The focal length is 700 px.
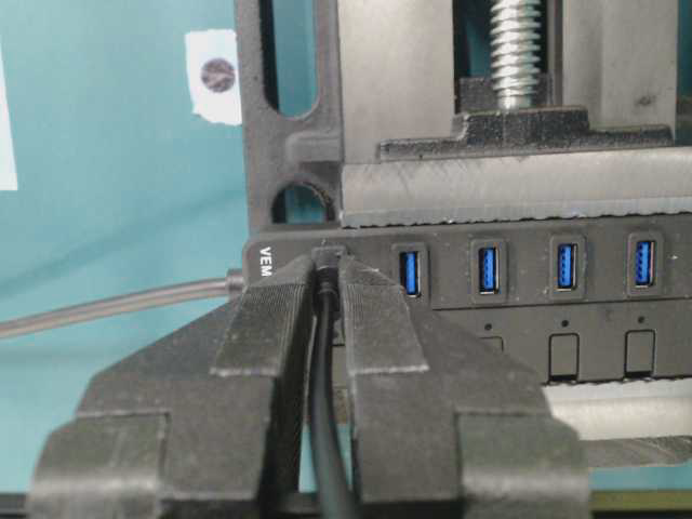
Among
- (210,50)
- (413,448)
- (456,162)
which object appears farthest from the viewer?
(210,50)

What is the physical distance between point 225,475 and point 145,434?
0.042 feet

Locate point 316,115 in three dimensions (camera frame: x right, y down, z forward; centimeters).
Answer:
(-0.8, -4.7, 21.9)

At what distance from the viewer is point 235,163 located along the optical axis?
9.18 inches

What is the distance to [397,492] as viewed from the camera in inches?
3.27

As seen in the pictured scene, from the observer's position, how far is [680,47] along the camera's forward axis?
0.227 metres

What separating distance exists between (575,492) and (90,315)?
0.527 ft

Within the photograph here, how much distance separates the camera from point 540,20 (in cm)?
21.4

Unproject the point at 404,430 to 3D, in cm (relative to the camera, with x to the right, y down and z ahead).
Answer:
(0.8, 2.1, 9.0)

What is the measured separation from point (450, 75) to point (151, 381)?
0.137 m

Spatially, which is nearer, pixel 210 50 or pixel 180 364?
pixel 180 364

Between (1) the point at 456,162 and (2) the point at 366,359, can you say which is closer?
(2) the point at 366,359

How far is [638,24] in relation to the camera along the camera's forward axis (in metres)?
0.199

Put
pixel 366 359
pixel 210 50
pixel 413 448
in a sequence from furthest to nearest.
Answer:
pixel 210 50, pixel 366 359, pixel 413 448

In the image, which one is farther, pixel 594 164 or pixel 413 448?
pixel 594 164

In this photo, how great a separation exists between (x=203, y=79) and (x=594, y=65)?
0.394 feet

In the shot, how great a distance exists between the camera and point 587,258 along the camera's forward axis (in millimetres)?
185

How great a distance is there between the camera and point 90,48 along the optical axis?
0.226 metres

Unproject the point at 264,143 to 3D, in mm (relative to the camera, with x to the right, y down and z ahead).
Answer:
(-25, -39, 222)

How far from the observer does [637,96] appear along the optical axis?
0.203m

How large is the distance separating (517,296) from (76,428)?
0.414 feet

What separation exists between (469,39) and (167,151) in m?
0.105

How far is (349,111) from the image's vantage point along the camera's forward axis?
0.665 feet
